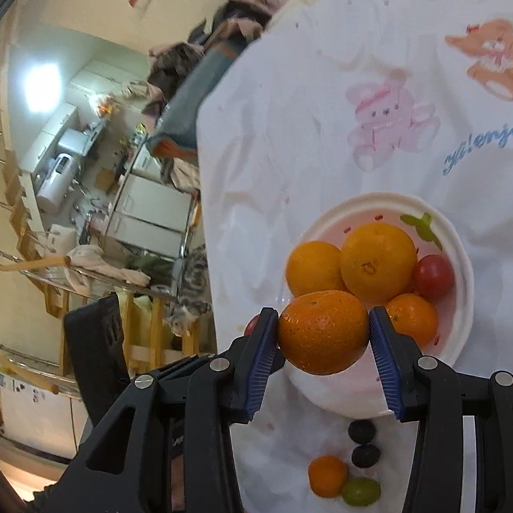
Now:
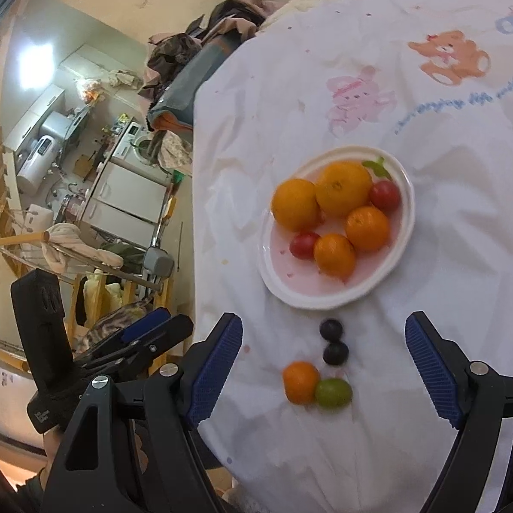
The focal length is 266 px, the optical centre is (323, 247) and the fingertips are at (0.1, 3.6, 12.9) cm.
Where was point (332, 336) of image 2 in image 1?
[362, 440]
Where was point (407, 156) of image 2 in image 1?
[461, 211]
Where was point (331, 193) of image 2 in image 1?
[361, 276]
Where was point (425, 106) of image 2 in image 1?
[485, 137]
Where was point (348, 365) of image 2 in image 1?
[379, 466]
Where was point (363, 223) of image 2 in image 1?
[403, 321]
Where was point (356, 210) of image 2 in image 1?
[395, 299]
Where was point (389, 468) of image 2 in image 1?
out of view
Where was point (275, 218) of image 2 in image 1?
[291, 291]
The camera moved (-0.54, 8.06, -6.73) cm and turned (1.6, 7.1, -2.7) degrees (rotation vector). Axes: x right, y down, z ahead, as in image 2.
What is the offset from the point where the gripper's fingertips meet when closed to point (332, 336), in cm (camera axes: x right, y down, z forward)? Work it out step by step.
Same point in image 1: (362, 440)
Lens distortion: too large to triangulate
Depth by eye ≈ 24.1 cm
Right of the camera ≈ 0.8 cm
Down from the camera ≈ 8.5 cm
From the fingertips = (right, down, depth) - fingertips = (0.8, 8.5, 24.1) - (0.1, 3.6, 12.9) = (0.7, 4.9, 11.2) cm
Would the fingertips close on that exact spot? no
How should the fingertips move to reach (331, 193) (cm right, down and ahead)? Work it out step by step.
Same point in image 1: (361, 276)
Lens distortion: small
Corrected for the turn = (361, 276) rotated by (-1.6, -7.1, 2.7) degrees = (326, 284)
Disparity in y = 284 - 193 = 91 px
Pixels from centre = 284 - 247 = 37 px
Depth = (focal length · move down - pixels from centre · move ahead) / disparity = (266 · 8.06 - 37 · (-6.73)) / 91 = (2143.96 - (-249.01)) / 91 = 2392.97 / 91 = 26.3 cm
Right of the camera = (x - centre x) · depth / focal length = (331 - 323) · 26.3 / 266 = 0.8 cm
Down from the camera = (y - centre y) · depth / focal length = (193 - 247) · 26.3 / 266 = -5.3 cm
From the fingertips = (right, down, depth) - fingertips = (0.8, -5.3, 26.3) - (0.1, 3.6, 12.9) = (0.7, -8.9, 13.4) cm
Would the fingertips close on that exact spot? no
